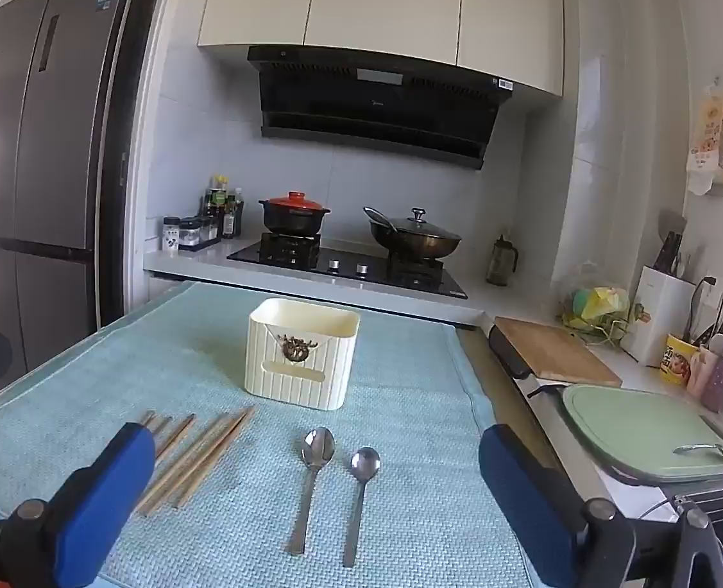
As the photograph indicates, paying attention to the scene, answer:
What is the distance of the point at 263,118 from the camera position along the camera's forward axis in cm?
141.0

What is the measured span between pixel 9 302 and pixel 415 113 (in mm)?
1735

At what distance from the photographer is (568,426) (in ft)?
1.676

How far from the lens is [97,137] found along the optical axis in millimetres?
928

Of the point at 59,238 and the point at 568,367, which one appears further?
the point at 59,238

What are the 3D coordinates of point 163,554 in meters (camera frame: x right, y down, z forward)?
(-0.174, 0.240, 0.270)

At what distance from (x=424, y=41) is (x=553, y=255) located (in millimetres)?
789

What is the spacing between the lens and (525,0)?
1005 mm

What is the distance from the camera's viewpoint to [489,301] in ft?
3.957

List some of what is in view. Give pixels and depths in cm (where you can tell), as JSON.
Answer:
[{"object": "larger spoon", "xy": [318, 447], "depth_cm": 46.8}, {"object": "lidded wok", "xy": [415, 237], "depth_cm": 121.5}, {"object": "grey refrigerator", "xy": [46, 153], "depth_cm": 94.6}, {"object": "stove", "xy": [354, 262]}, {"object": "smaller spoon", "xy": [357, 497], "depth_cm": 41.8}, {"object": "red-lidded pot", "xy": [294, 214], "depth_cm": 127.5}]

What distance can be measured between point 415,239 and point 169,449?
969 millimetres

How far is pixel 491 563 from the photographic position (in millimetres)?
333

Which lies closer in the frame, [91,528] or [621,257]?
[91,528]

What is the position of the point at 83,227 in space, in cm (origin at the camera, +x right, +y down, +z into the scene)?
(-86.3, -22.0, 100.3)

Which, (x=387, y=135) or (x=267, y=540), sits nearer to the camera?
(x=267, y=540)

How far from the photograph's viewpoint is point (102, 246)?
1007 millimetres

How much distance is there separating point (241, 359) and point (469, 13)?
125.8 centimetres

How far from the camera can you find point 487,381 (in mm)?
783
